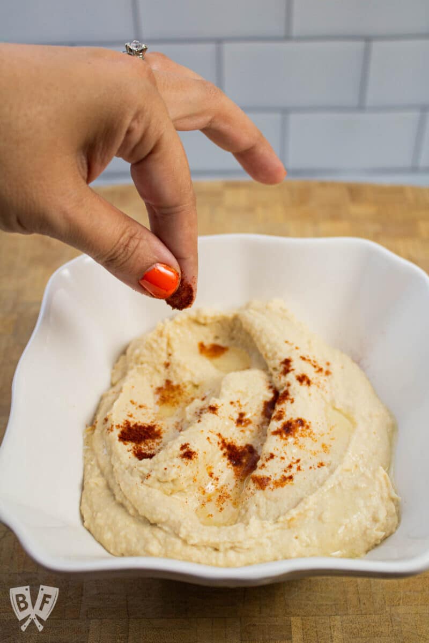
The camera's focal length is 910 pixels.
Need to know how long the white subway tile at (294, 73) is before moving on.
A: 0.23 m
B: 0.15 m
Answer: B
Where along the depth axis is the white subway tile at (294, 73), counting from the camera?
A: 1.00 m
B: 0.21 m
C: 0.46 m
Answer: A
